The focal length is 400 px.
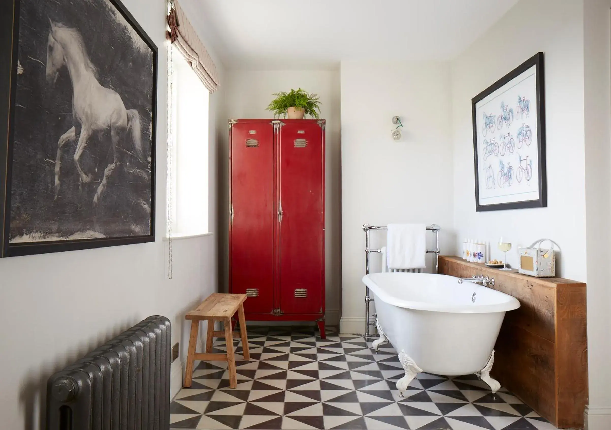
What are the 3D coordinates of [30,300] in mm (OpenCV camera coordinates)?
(-851, 266, 1240)

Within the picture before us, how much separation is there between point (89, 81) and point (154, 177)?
2.44 feet

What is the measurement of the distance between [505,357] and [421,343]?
0.80 m

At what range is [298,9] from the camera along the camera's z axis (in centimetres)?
315

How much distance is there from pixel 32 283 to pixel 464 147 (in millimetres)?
3706

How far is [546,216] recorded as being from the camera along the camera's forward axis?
2611mm

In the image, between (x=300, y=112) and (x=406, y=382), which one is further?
(x=300, y=112)

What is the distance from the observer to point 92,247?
1.56 metres

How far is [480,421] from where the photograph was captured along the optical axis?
2.31 m

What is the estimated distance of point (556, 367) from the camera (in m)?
2.27

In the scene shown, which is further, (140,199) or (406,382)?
(406,382)

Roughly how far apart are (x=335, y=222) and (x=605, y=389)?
9.29 ft

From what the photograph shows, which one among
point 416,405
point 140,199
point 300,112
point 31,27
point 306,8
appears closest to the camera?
point 31,27

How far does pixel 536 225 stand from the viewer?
8.95 ft

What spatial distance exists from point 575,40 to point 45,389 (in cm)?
310

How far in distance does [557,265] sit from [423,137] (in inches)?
82.1

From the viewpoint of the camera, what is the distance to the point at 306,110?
414cm

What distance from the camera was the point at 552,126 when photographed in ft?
8.41

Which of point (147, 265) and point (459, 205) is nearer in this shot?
point (147, 265)

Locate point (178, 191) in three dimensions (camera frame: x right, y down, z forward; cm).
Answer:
(-107, -20, 336)

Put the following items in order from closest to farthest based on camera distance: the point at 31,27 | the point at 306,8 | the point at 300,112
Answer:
the point at 31,27
the point at 306,8
the point at 300,112

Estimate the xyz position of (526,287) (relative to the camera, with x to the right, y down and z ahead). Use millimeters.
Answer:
(1414, 468, 2564)

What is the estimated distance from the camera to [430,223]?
421 centimetres
